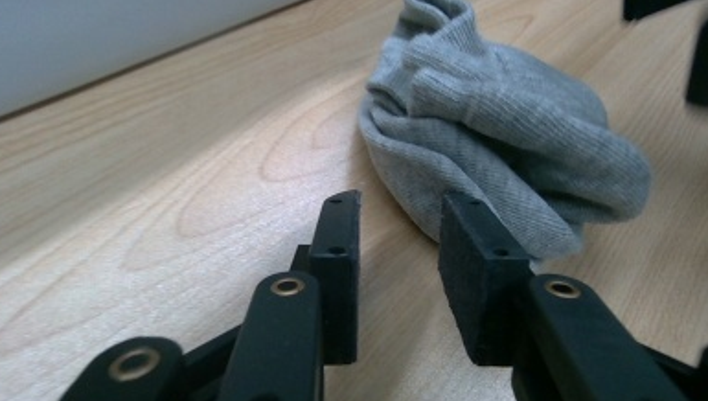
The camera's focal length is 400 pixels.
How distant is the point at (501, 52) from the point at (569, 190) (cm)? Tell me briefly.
The distance separating the point at (569, 190) and the point at (501, 52) is roughly 4.7 cm.
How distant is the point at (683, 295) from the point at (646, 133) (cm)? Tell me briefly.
The distance separating the point at (646, 133) and the point at (683, 295) is roughly 7.9 cm.
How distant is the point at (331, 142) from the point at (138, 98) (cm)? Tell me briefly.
The distance separating the point at (138, 98) and the point at (331, 142) is roughly 6.6 cm.
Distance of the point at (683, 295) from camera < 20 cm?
Yes
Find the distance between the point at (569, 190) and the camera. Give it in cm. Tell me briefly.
From the viewpoint of this photo, the point at (569, 190) is 9.7 cm away.
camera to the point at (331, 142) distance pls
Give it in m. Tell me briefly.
In this image, the depth of the point at (331, 142) is roughly 0.139 m.
